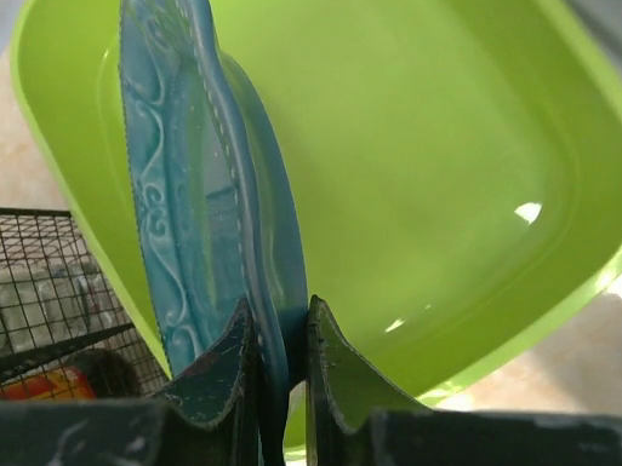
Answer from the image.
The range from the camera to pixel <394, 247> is 314 millimetres.
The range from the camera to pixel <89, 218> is 304 millimetres.
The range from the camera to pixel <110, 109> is 370 millimetres.
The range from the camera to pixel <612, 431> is 34 millimetres.
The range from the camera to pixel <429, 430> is 32 millimetres.
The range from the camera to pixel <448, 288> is 301 millimetres.
